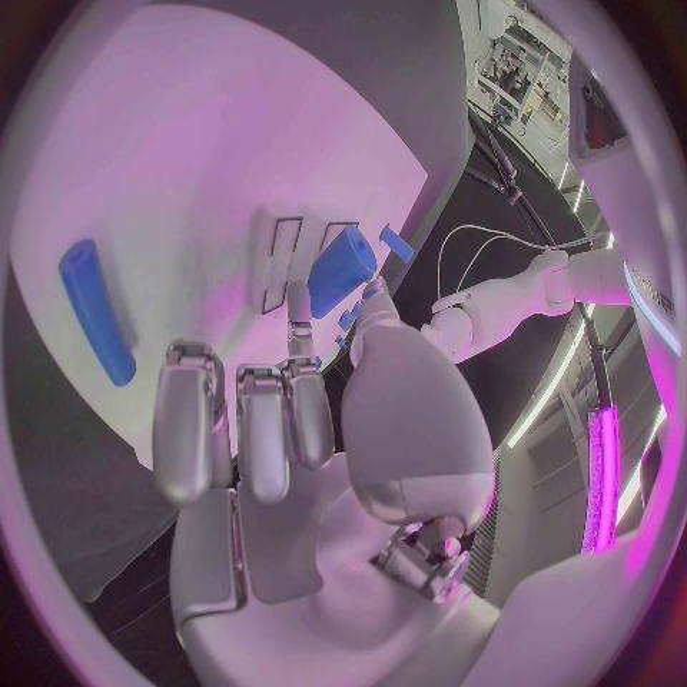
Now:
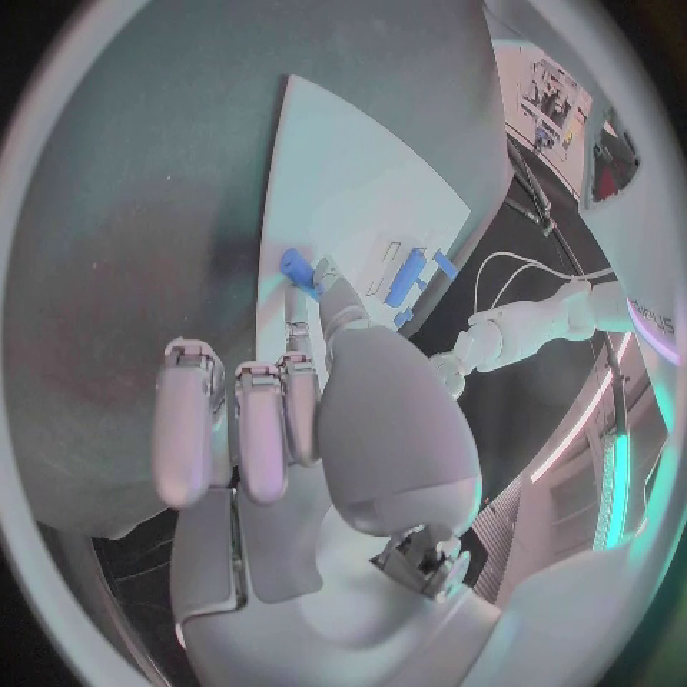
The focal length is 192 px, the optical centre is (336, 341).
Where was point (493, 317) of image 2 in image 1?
[460, 301]
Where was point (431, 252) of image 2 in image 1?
[374, 229]
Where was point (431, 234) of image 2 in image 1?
[370, 203]
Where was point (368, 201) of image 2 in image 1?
[203, 153]
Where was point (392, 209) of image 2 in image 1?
[276, 161]
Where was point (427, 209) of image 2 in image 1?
[356, 163]
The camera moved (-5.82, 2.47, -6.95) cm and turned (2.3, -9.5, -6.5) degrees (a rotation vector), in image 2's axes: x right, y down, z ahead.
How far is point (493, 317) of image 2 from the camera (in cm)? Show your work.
In image 1: (460, 301)
Lens distortion: too large to triangulate
Depth by eye: about 35.4 cm
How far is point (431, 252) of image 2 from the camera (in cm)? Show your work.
In image 1: (374, 229)
Lens distortion: too large to triangulate
Depth by eye: about 27.6 cm
